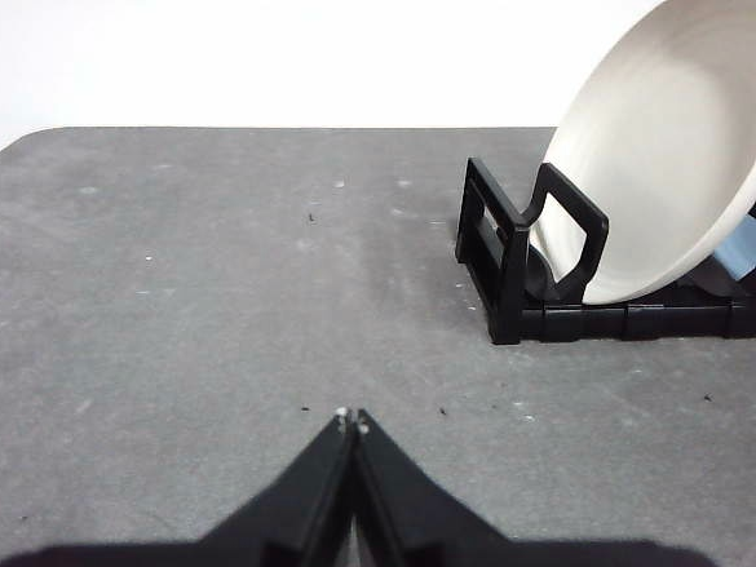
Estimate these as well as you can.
Compute the distance along the gripper's forward axis from the finger tips to the plate at <654, 138>. Round it. Tell me briefly.
Answer: Estimated 0.29 m.
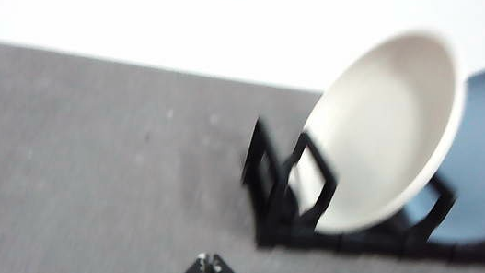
Compute the distance along the gripper's forward axis from the finger tips to the plate at <383, 125>. Round it. Tell me briefly.
Answer: Estimated 0.30 m.
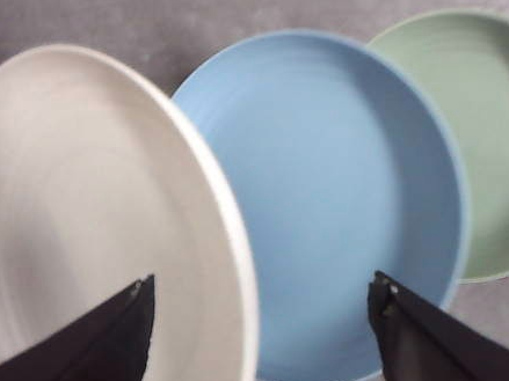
Compute the distance along the gripper's forward axis from the finger tips to the light blue plate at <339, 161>. Round it. Tell me briefly.
Answer: Estimated 0.17 m.
